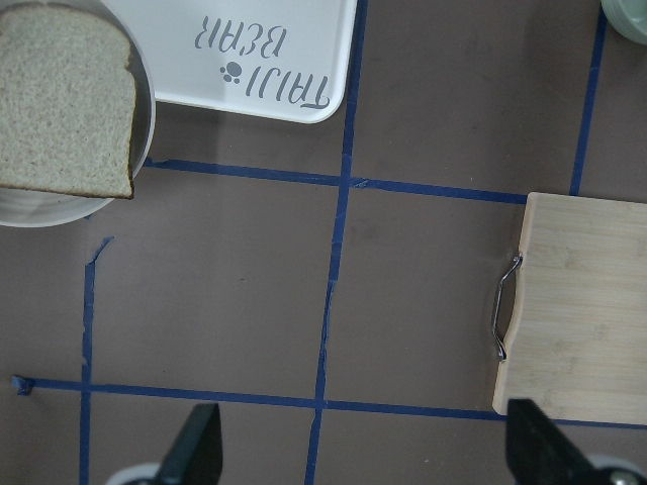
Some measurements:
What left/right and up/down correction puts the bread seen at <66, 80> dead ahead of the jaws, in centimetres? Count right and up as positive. (-19.9, +15.4)
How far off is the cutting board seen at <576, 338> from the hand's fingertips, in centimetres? 41.3
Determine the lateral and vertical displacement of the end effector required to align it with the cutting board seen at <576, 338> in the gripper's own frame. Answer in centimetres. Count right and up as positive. (+24.7, -7.8)
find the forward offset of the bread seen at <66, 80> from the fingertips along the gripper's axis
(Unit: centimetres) 19.3
